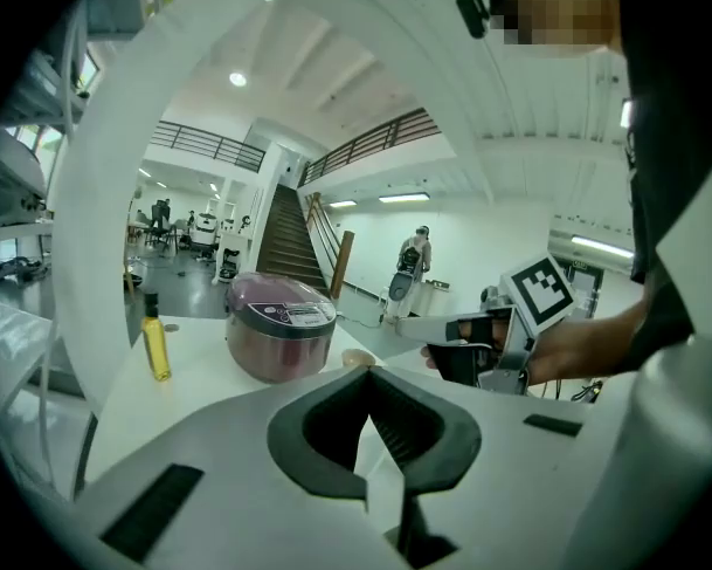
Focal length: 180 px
the depth at point column 357, row 126 (m)?
Answer: ~5.59 metres
Which object, point column 368, row 204 or the cooker located at column 281, row 328, has more distance to the camera?
Answer: point column 368, row 204
I want to know how far point column 447, row 235 is from the camera. Report lengths in m.
Answer: ~2.97 metres
What distance is there between point column 250, row 369 and point column 368, row 204 (m)?
Answer: ~5.02 metres
distance camera point column 386, row 303
Report lengths in m.
Answer: ~3.54 metres
What's the distance to point column 415, row 173 from the camera position (m)?
Answer: ~2.43 metres
Identify the one closer to the camera: point column 250, row 369 or point column 233, row 185.
Answer: point column 250, row 369
How distant is the cooker located at column 281, row 328 from point column 386, row 303 (m)?
Answer: ~3.33 metres
